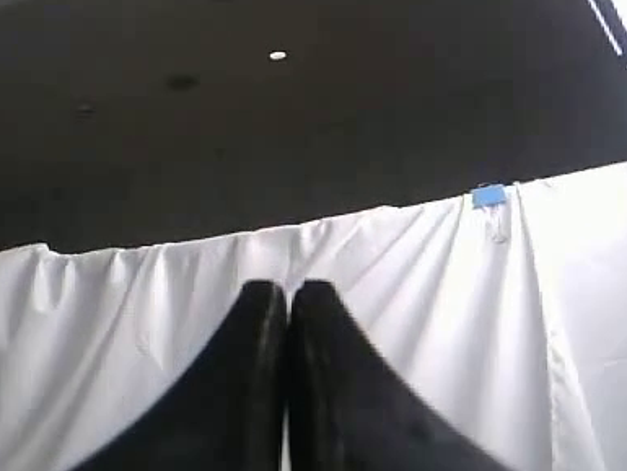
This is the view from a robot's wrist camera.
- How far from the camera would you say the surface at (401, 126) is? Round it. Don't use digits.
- Four hundred nine centimetres
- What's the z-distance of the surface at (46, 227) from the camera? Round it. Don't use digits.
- Four hundred ninety-six centimetres
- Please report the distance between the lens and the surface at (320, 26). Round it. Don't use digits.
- Three hundred thirty-four centimetres
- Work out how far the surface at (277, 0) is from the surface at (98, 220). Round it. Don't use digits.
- Two hundred eighteen centimetres
